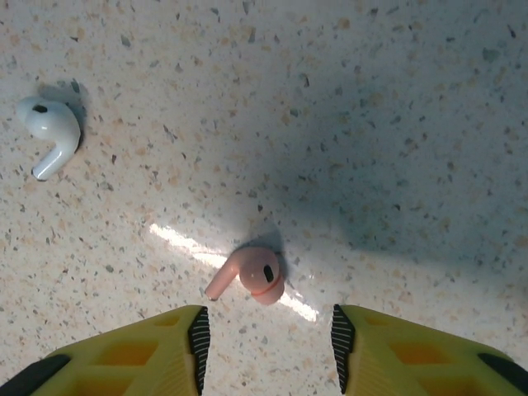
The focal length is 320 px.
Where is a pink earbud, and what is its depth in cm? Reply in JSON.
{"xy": [256, 264], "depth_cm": 10.9}
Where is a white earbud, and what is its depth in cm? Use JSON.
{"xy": [50, 120], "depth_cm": 11.1}
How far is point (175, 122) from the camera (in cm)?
11.5
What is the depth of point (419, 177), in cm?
10.4
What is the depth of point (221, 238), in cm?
12.4
